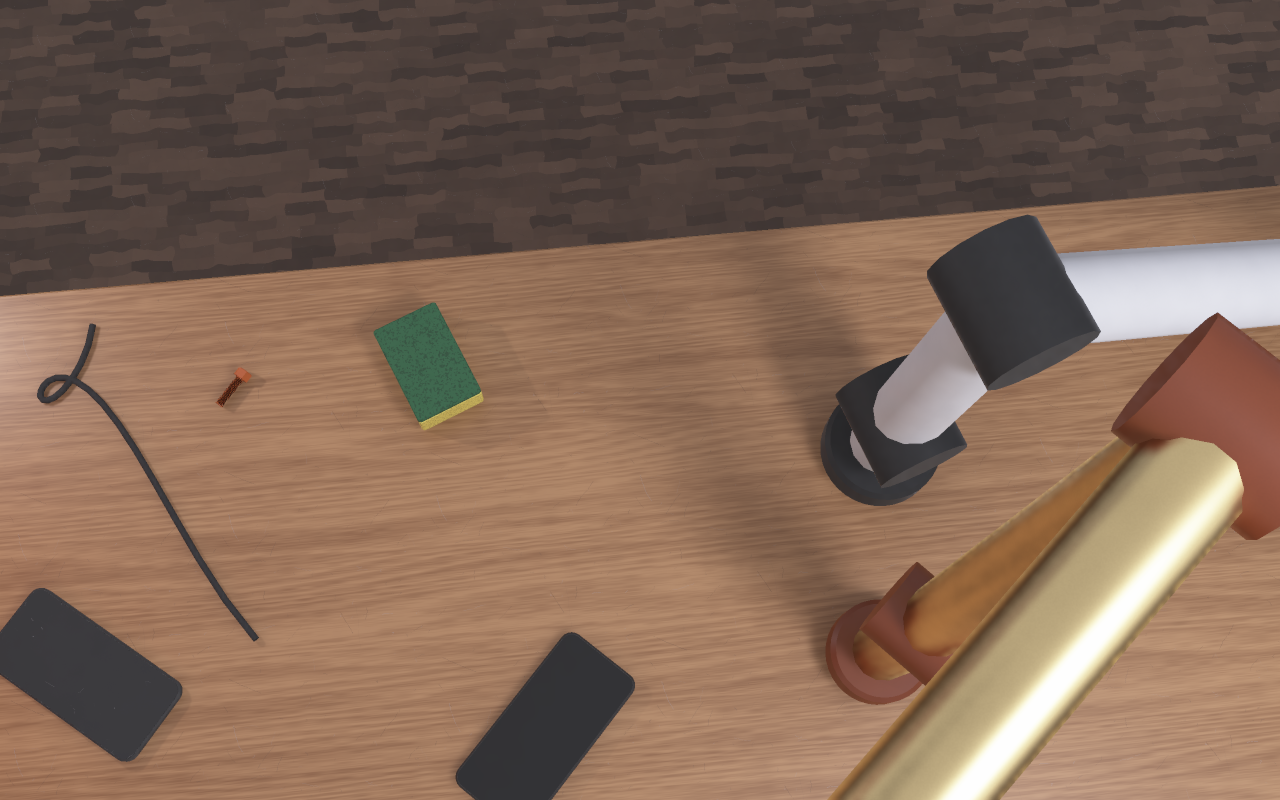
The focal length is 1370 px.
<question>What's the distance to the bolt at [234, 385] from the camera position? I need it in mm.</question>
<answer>Around 1198 millimeters.</answer>
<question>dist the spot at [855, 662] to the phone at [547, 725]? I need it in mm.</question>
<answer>Estimated: 258 millimeters.</answer>
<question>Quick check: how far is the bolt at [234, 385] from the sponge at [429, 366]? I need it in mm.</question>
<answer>Roughly 175 millimeters.</answer>
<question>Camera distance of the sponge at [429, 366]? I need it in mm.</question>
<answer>The depth is 1180 millimeters.</answer>
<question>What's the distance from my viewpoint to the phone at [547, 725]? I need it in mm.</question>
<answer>Maybe 1126 millimeters.</answer>
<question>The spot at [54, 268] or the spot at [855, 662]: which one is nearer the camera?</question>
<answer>the spot at [855, 662]</answer>
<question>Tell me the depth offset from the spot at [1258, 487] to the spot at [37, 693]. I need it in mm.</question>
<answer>Looks like 588 millimeters.</answer>
